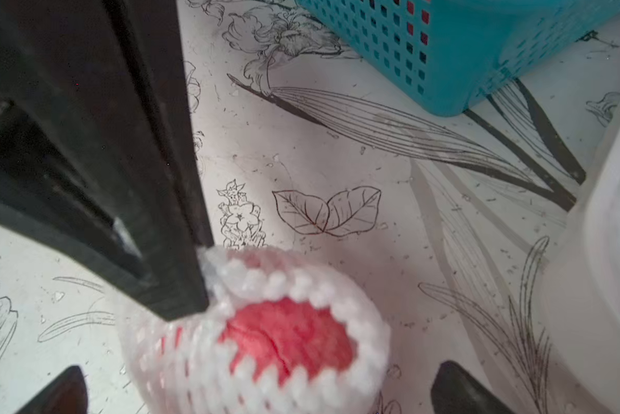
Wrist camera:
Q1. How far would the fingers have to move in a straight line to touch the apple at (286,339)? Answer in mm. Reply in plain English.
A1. Straight-line range from the fingertips to the apple at (286,339): 21 millimetres.

